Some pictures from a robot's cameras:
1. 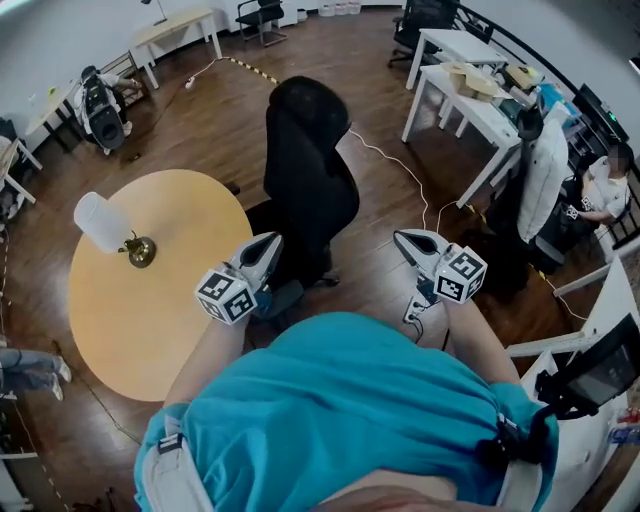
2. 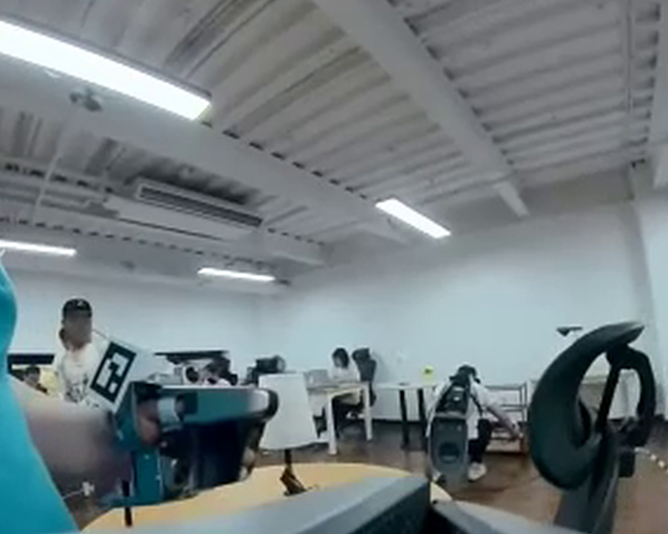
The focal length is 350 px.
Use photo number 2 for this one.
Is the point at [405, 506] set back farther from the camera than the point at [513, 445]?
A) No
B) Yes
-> A
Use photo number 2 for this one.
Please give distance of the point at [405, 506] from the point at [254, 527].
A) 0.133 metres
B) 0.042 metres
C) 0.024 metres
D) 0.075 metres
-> B
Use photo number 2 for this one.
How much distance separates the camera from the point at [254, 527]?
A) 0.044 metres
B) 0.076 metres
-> B
